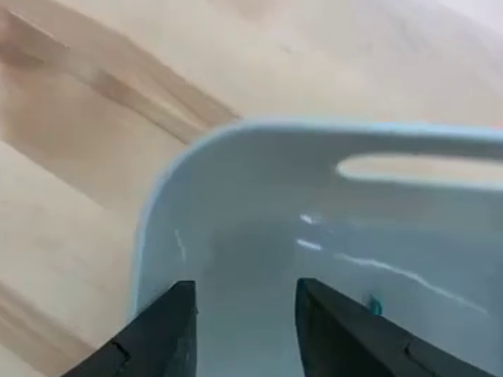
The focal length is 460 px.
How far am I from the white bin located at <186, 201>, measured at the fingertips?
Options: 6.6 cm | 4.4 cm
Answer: 6.6 cm
